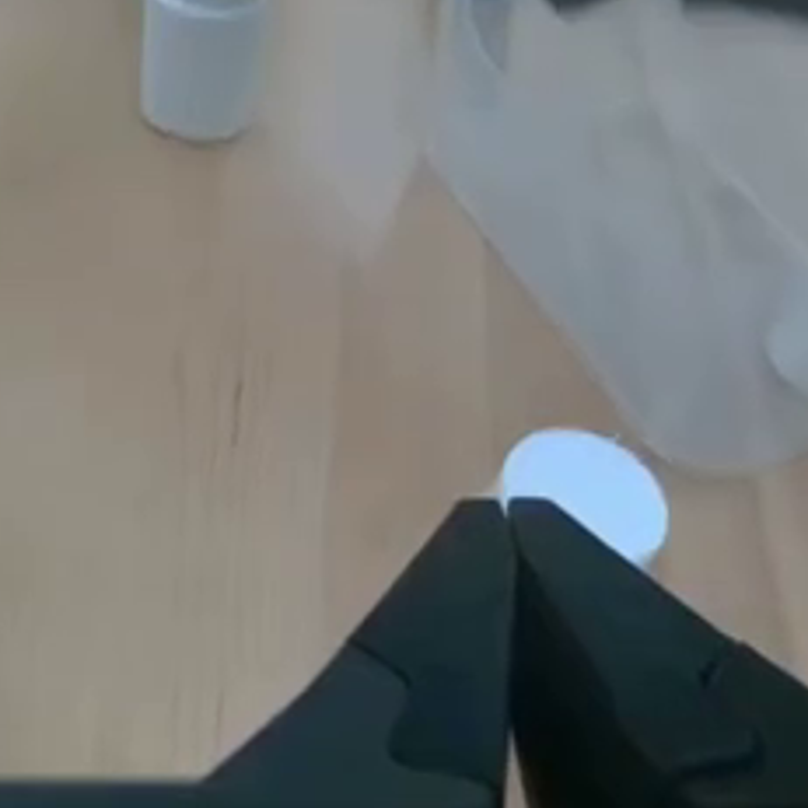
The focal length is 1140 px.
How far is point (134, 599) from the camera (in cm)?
27.0
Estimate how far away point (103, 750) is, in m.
0.244
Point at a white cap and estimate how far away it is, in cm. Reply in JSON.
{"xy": [568, 466], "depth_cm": 23.5}
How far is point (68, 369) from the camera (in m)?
0.312
